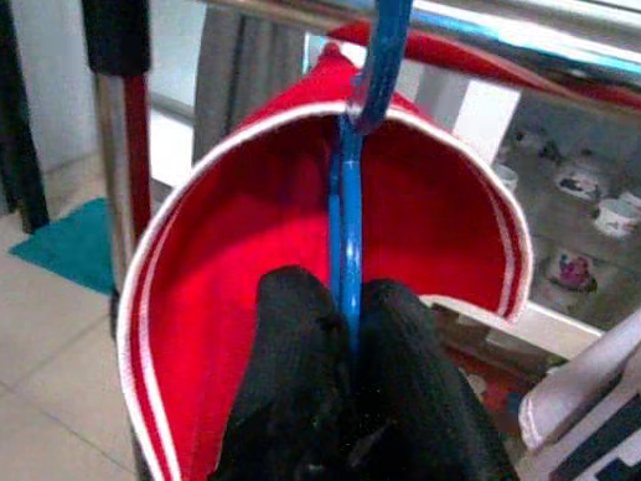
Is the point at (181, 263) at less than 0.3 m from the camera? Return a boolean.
True
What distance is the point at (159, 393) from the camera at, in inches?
4.6 in.
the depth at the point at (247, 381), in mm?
66 mm.
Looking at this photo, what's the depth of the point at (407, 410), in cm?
6.5 cm.
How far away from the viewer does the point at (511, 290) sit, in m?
0.135 m.
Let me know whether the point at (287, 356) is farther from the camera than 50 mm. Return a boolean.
True
